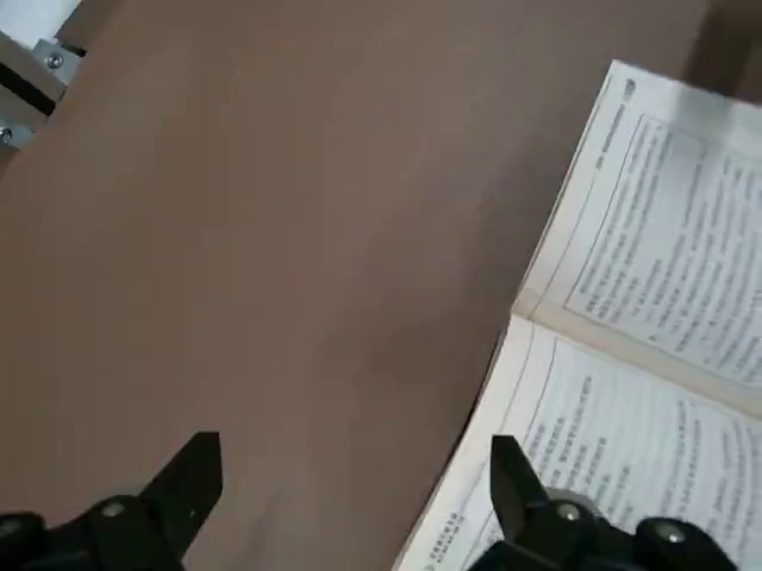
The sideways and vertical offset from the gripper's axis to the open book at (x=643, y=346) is 140 mm right and 13 mm up.
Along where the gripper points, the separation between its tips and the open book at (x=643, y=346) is 83 mm.
